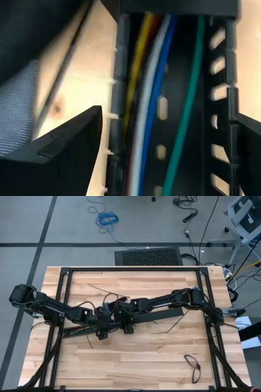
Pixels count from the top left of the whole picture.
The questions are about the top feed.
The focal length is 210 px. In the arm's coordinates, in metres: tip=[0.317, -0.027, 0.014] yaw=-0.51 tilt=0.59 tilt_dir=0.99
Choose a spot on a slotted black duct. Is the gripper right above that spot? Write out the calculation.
Slotted black duct: at (228, 91)
Spot straight below the gripper: (161, 119)
Gap right in the picture: about 0.025 m
Gap up in the picture: about 0.009 m
Picture right, in the arm's axes = (cos(yaw), sin(yaw)) = (cos(-0.51), sin(-0.51)) = (0.873, -0.488)
Picture up, in the arm's axes = (-sin(yaw), cos(yaw)) = (0.488, 0.873)
Move = gap right * picture right + gap up * picture up = 0.025 * (0.873, -0.488) + 0.009 * (0.488, 0.873) = (0.026, -0.004) m
New position = tip + move = (0.317, -0.027) + (0.026, -0.004) = (0.343, -0.031) m
Distance to move = sqrt(0.026^2 + (-0.004)^2) = 0.026 m
Lined up (within 0.02 m)? 0.026 >= 0.02, so no
